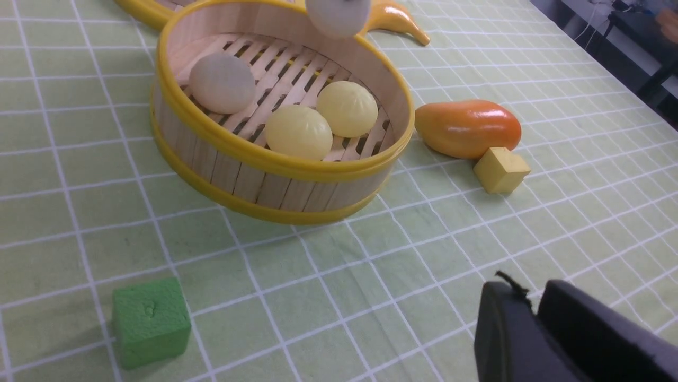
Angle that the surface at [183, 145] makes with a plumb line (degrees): 1
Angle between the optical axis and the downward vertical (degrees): 48
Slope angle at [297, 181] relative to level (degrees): 88
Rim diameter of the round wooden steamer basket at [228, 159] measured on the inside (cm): 20.7
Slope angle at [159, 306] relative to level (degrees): 1
